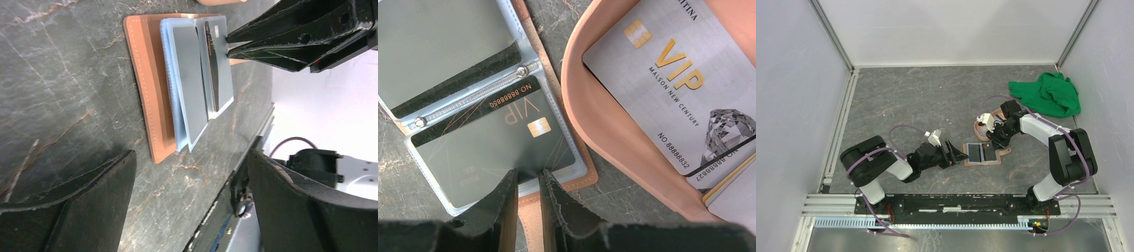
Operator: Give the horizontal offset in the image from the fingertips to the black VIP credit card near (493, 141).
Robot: 21 mm to the left or so.
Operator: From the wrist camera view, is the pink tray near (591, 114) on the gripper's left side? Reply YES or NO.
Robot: NO
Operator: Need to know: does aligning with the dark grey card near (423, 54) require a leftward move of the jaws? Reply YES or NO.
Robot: YES
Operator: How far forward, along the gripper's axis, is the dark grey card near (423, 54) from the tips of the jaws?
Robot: The dark grey card near (423, 54): 42 mm.
